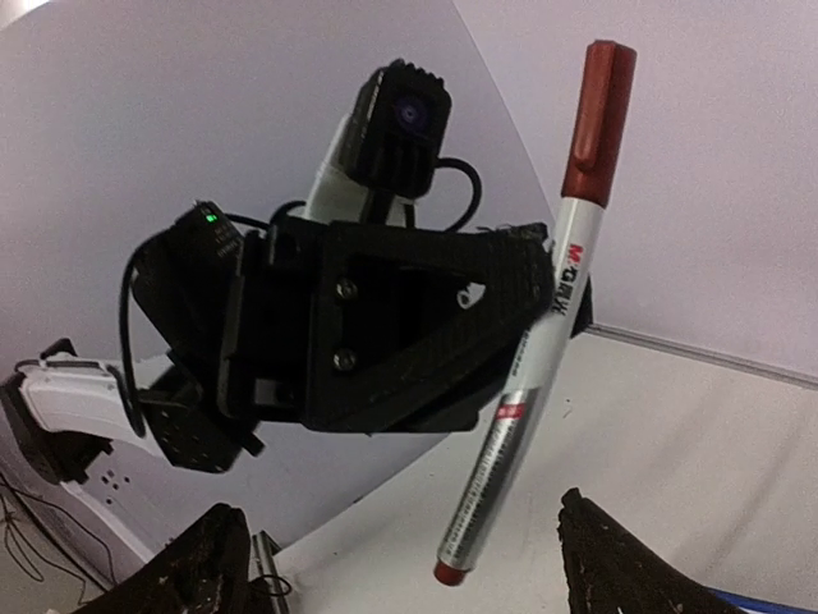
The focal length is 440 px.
Operator: In tool terms, how much left/right and up/down until the tool tip points at the marker at column 609, row 60?
[A] 4.2cm to the left, 10.0cm up
[B] 4.2cm to the right, 10.0cm up
[C] 4.2cm to the left, 10.0cm down
[D] 4.2cm to the right, 10.0cm down
Robot: [B]
Operator: What forward distance along the gripper's pointing direction separates the fingertips from the marker at column 609, row 60?
[A] 2.9cm
[B] 6.0cm
Robot: [A]
